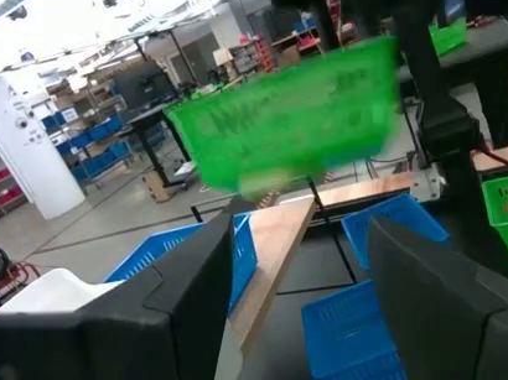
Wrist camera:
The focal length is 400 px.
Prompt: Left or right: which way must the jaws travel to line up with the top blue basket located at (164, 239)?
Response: left

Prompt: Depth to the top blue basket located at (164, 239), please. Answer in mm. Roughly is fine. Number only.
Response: 498

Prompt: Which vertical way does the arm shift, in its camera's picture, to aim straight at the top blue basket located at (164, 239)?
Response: down

